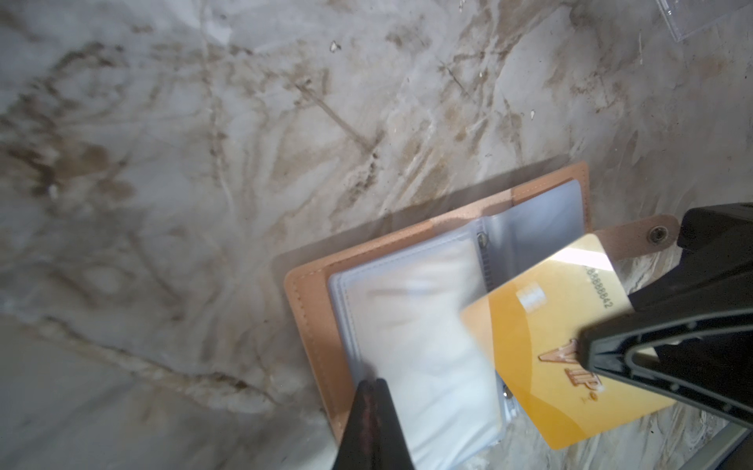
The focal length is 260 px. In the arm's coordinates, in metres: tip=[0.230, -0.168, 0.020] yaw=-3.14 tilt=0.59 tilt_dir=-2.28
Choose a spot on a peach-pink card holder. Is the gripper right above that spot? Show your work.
Peach-pink card holder: pixel (310, 309)
Where the gripper would land: (362, 381)
Offset right in the image ≈ -0.020 m
Offset up in the image ≈ 0.029 m
Image right, in the arm's axes = (cos(yaw), sin(yaw)) = (cos(-3.14), sin(-3.14)) = (-1.000, -0.002)
Image up, in the arm's axes = (-sin(yaw), cos(yaw)) = (0.002, -1.000)
Move = offset right · image right + offset up · image up = -0.020 · (-1.000, -0.002) + 0.029 · (0.002, -1.000) = (0.020, -0.029) m
Goal = tip + move = (0.230, -0.168) + (0.020, -0.029) = (0.250, -0.197) m
Length of the move = √(0.020² + (-0.029)²) = 0.035 m
Lined up (within 0.02 m)? 0.035 ≥ 0.02, so no
